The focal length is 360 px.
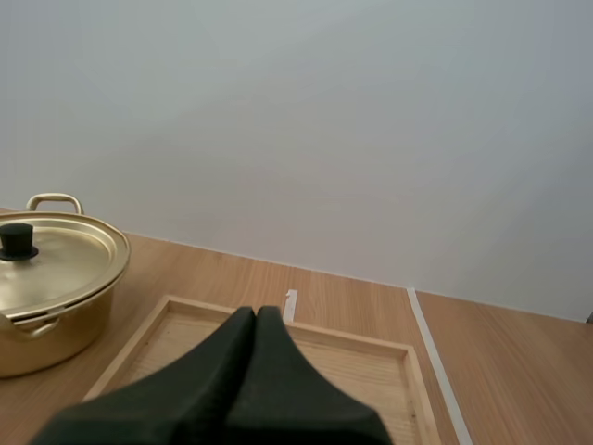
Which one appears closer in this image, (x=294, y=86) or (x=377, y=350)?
(x=377, y=350)

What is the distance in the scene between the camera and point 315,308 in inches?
17.01

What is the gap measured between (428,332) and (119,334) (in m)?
0.338

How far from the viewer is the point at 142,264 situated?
1.475 feet

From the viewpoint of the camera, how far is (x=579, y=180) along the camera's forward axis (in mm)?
436

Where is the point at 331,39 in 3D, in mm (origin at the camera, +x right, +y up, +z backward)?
(35, 205, -391)

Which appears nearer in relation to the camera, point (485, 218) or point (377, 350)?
point (377, 350)

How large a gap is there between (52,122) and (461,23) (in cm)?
50.3

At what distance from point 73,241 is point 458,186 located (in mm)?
433

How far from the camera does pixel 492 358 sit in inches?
15.86

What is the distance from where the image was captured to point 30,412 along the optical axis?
258mm

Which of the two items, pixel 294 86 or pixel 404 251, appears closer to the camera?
pixel 294 86

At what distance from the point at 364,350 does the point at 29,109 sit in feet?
1.644

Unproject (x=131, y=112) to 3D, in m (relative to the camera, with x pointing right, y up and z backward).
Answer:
(-0.208, 0.141, -0.443)

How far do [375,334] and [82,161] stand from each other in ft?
1.428

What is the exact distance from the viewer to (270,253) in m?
0.508

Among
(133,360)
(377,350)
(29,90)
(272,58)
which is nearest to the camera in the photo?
(133,360)

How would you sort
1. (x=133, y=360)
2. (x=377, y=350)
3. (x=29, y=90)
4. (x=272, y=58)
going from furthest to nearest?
(x=29, y=90)
(x=272, y=58)
(x=377, y=350)
(x=133, y=360)

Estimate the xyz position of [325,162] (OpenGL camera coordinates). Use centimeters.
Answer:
(3.3, 7.9, -44.9)

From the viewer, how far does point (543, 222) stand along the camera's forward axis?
0.459m

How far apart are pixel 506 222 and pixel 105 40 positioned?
53.8 cm

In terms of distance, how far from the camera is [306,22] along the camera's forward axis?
386 millimetres

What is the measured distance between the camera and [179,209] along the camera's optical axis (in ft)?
1.618
